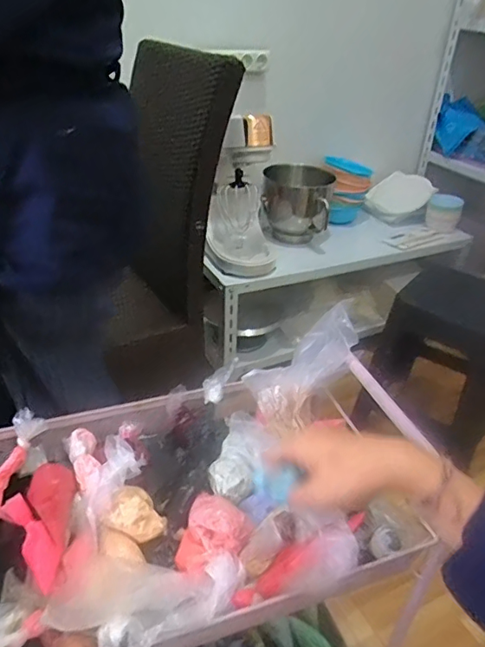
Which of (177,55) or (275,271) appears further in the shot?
(275,271)

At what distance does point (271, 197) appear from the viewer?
1.53m

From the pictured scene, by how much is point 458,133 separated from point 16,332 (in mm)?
1641

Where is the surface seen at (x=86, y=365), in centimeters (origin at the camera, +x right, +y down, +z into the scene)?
(-27.9, 7.5, 90.9)

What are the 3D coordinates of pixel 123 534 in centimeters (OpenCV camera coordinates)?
(-11.3, 20.0, 48.4)

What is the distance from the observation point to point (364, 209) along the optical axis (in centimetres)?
178.4

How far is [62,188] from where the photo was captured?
2.142ft

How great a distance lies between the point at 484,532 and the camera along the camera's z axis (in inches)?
14.54

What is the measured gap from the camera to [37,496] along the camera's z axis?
1.620ft

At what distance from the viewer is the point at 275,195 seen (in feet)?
5.03

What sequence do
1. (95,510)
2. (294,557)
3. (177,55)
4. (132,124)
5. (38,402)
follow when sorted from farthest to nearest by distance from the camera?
(177,55)
(38,402)
(132,124)
(95,510)
(294,557)

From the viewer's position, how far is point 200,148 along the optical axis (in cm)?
101.8

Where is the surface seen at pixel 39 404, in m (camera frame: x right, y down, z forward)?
(-0.329, 0.131, 0.827)

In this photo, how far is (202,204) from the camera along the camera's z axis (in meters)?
1.08

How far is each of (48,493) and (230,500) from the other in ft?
0.58

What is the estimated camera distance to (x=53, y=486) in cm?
49.8

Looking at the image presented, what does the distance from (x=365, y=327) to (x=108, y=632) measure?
1575mm

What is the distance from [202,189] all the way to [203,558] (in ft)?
2.61

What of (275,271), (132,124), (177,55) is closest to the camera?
(132,124)

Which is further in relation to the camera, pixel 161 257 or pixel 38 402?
pixel 161 257

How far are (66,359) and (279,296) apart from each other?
986 millimetres

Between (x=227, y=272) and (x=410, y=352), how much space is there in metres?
0.65

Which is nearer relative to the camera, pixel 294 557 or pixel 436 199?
pixel 294 557
